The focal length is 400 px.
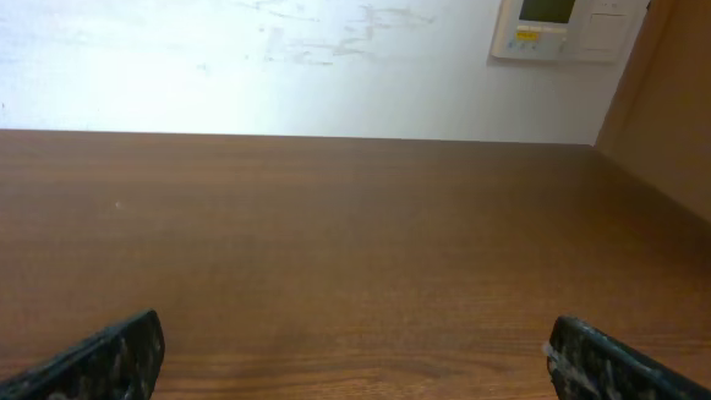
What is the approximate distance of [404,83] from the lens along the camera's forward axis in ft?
1.971

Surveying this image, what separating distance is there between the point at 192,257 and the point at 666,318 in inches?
16.96

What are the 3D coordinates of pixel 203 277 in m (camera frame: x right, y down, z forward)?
(-0.131, 0.067, 0.346)

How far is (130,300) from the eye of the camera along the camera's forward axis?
0.316 meters

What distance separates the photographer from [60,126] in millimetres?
562

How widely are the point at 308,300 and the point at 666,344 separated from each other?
29.9cm

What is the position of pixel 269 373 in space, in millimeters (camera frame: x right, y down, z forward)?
(-59, 119, 274)

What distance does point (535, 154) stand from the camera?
2.111 ft

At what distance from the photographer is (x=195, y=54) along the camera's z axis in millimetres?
537

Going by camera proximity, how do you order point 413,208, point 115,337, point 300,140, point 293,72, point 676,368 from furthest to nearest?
1. point 300,140
2. point 293,72
3. point 413,208
4. point 676,368
5. point 115,337

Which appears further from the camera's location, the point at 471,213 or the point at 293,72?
the point at 293,72

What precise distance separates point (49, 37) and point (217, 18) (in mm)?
212

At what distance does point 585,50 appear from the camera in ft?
1.988

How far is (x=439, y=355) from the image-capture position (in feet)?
0.979

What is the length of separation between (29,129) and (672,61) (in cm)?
92.6

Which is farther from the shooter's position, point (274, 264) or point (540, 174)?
point (540, 174)

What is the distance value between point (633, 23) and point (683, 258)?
1.234 ft

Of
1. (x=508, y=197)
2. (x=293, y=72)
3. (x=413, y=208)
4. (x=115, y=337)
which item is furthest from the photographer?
(x=293, y=72)

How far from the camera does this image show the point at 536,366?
29.6 cm

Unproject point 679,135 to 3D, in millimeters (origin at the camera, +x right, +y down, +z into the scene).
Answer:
(461, -92, 554)

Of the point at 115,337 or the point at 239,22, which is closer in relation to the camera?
the point at 115,337

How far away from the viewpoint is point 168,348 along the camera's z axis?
283 mm

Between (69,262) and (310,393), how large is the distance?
0.246 m
